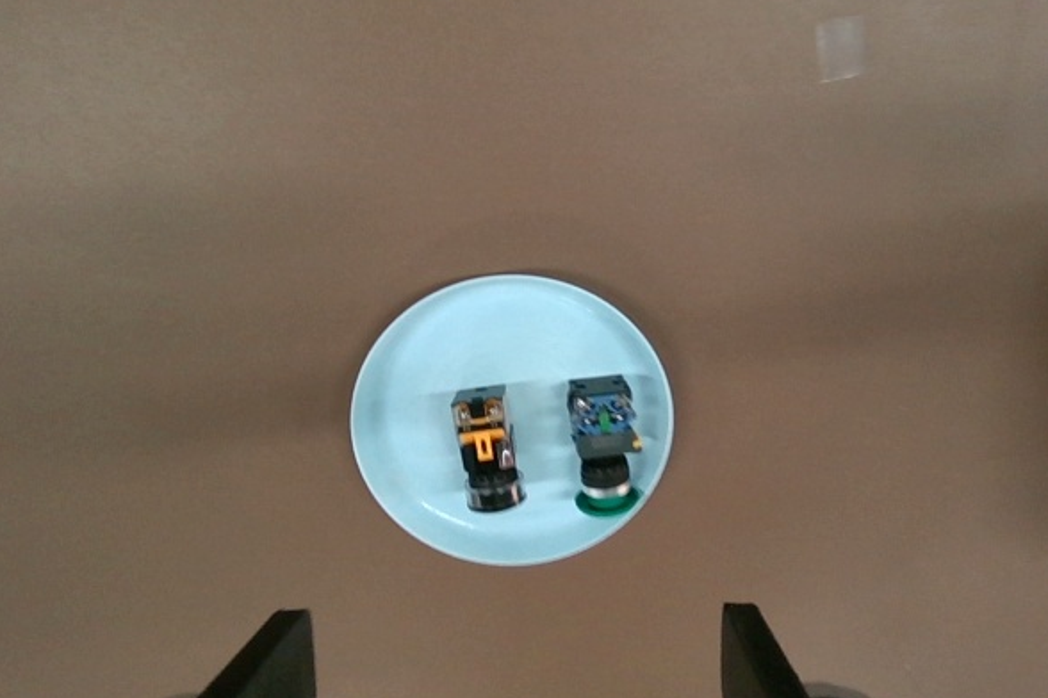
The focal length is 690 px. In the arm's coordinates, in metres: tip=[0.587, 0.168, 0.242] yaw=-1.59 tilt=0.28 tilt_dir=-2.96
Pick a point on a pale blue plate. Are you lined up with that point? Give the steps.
Pale blue plate: at (530, 333)
Going straight down, the gripper lands at: (520, 313)
Offset right in the image ≈ 0.004 m
Offset up in the image ≈ -0.012 m
Image right, in the arm's axes = (cos(yaw), sin(yaw)) = (cos(-1.59), sin(-1.59)) = (-0.019, -1.000)
Image up, in the arm's axes = (-sin(yaw), cos(yaw)) = (1.000, -0.019)
Move = offset right * image right + offset up * image up = 0.004 * (-0.019, -1.000) + (-0.012) * (1.000, -0.019) = (-0.012, -0.004) m
Target = tip + move = (0.587, 0.168) + (-0.012, -0.004) = (0.575, 0.164) m
Distance to move = sqrt((-0.012)^2 + (-0.004)^2) = 0.013 m
Lined up (within 0.02 m)? 0.013 < 0.02, so yes
